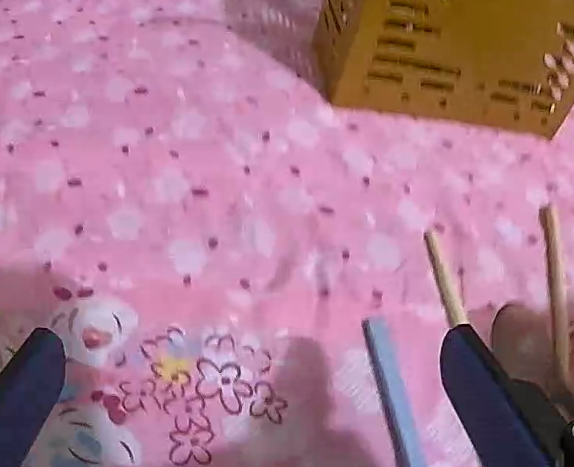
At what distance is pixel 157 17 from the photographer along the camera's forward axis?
0.269 meters

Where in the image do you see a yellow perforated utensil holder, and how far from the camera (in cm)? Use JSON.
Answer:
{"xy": [473, 13], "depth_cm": 20.5}

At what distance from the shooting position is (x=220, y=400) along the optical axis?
0.493 ft

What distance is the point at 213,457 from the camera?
0.456 feet

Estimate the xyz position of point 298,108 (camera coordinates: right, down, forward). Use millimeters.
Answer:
(6, -62, 236)

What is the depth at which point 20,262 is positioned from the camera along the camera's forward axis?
162mm

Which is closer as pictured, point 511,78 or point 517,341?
point 517,341

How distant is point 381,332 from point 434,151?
0.109 m

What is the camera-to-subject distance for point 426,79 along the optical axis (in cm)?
23.8

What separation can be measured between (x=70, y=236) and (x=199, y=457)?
9.5 cm

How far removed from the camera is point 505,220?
22.1 cm

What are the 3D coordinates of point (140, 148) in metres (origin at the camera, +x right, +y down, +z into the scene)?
(-0.064, -0.037, 0.204)

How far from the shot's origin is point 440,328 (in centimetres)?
18.1

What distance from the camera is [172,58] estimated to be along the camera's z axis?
0.247m

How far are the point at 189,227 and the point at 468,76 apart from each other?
164mm

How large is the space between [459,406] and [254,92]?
185mm

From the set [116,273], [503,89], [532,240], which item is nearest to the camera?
[116,273]

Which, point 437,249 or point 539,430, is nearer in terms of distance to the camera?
point 539,430
